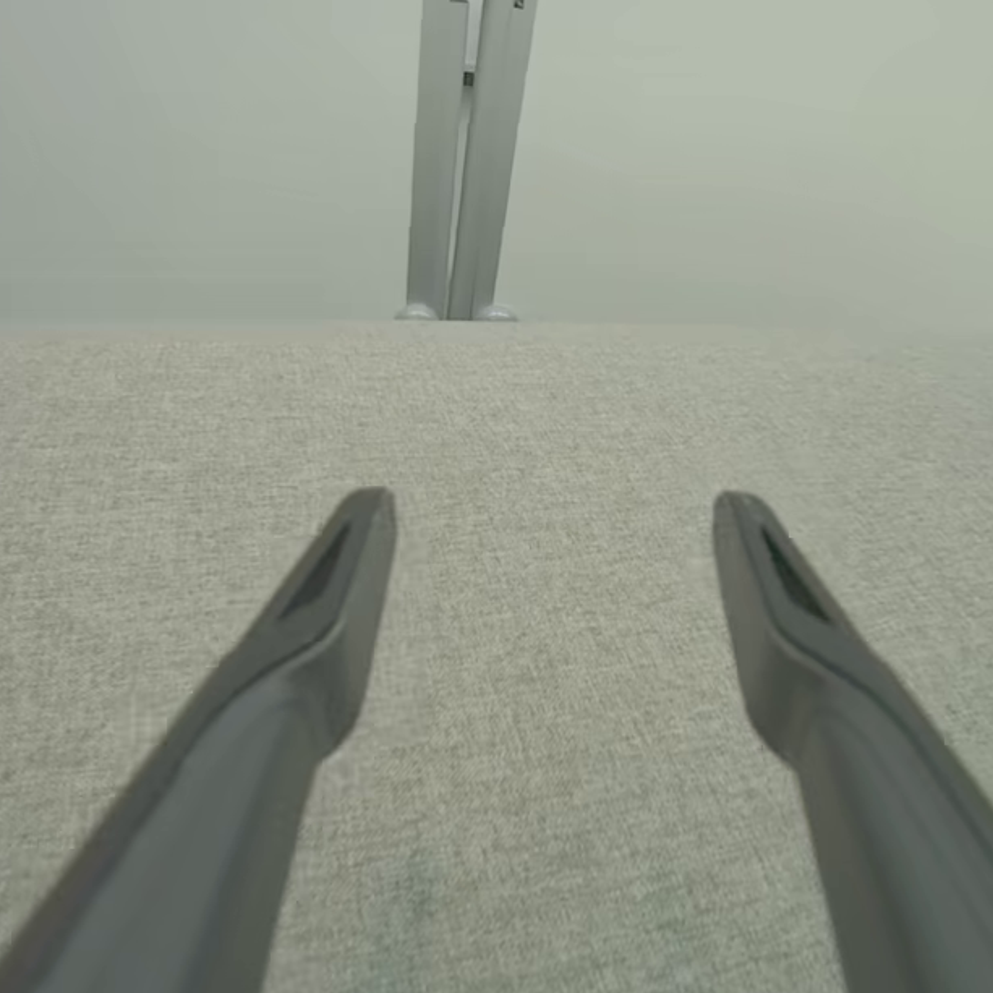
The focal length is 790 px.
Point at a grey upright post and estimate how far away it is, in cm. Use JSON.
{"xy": [486, 115], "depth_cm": 58.5}
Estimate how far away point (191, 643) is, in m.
0.178
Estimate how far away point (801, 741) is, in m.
0.077
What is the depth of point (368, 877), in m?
0.143
